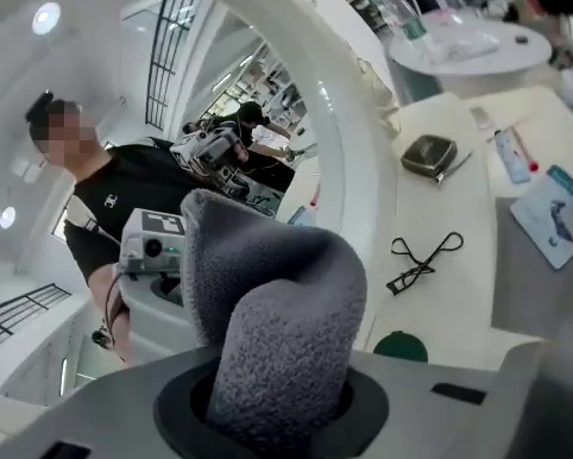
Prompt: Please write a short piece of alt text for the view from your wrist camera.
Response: A robot gripper's view of a fuzzy cloth beside a mirror and a tabletop of beauty items.

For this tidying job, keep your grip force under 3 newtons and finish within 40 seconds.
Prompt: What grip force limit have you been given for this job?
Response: My grip force must stay under 3 newtons.

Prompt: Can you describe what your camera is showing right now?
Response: A folded grey cloth stands up in front of my gripper, with a mirror behind it reflecting a person in black, and a pale tabletop with an eyelash curler and other small items to the right.

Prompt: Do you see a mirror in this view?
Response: Yes, there is one.

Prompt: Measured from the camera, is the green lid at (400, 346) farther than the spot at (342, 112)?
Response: no

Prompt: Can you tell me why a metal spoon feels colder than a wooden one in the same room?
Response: Metal conducts heat away from your hand faster than wood does, so it feels colder even at the same temperature.

